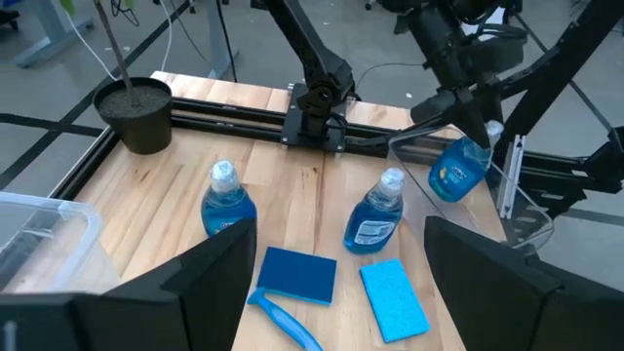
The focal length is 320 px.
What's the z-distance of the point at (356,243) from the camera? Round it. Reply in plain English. Roughly 0.5 m from the viewpoint.
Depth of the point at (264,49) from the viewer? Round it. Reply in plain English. About 2.6 m from the camera.
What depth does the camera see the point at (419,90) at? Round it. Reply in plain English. Estimated at 2.5 m.
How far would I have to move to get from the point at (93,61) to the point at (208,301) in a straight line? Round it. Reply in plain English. That's roughly 2.8 m.
